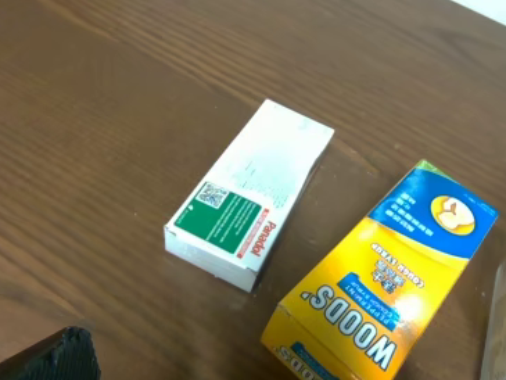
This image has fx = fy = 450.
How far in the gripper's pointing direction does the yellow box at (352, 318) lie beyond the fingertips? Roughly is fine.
~8 cm
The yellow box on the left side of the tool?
no
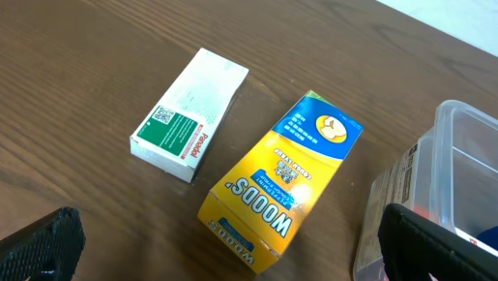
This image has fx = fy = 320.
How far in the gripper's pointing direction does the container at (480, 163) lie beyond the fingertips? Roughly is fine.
~12 cm
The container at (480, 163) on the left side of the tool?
no
